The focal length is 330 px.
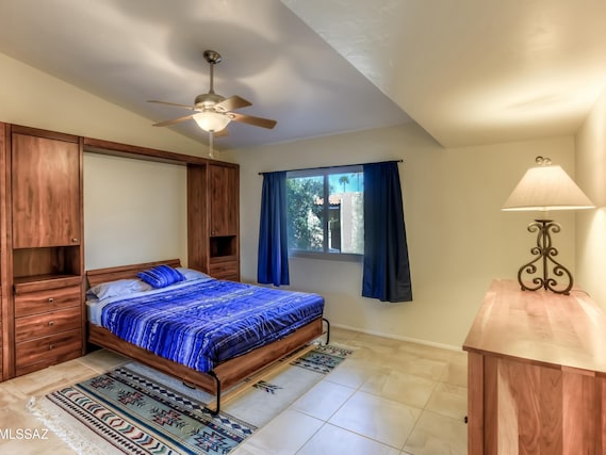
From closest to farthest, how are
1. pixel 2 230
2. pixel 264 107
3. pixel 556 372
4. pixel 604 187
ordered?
1. pixel 556 372
2. pixel 604 187
3. pixel 2 230
4. pixel 264 107

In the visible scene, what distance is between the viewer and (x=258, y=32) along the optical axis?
8.14 ft

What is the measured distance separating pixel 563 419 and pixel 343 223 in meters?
3.38

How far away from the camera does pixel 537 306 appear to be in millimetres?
1757

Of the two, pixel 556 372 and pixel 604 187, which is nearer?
pixel 556 372

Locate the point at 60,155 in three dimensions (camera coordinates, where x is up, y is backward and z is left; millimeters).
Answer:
(724, -3242, 2428)

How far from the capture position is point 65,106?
357 centimetres

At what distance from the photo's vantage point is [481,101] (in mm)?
2219

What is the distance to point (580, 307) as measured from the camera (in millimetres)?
1752

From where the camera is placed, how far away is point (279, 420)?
237 centimetres

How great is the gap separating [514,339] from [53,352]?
388 cm

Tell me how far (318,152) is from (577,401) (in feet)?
12.5

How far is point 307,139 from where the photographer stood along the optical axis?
15.0 ft

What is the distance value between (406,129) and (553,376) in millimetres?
3234

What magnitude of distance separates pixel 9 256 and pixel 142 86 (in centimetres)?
208

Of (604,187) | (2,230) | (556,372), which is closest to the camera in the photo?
(556,372)

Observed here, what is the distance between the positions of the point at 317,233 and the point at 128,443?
3.13 m

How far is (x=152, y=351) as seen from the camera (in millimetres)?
2759

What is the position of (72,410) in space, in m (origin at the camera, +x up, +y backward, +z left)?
(-1.37, -2.43, 1.72)

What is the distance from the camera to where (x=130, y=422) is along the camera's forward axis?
91.0 inches

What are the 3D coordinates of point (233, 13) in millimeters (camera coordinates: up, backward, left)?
(1518, -2326, 491)

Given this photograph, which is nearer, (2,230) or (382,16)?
(382,16)

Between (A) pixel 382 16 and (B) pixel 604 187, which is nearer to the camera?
(A) pixel 382 16
